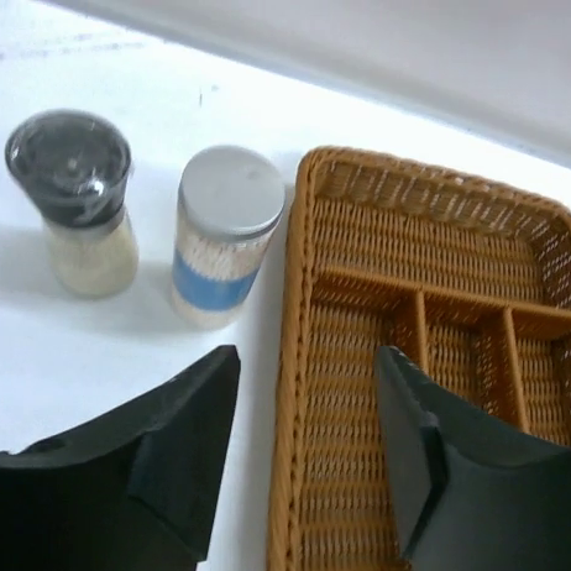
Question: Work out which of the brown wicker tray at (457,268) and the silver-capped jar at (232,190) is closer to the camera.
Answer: silver-capped jar

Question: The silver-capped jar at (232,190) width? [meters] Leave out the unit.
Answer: 0.054

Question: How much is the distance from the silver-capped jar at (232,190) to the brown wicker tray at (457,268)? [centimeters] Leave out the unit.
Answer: 28.2

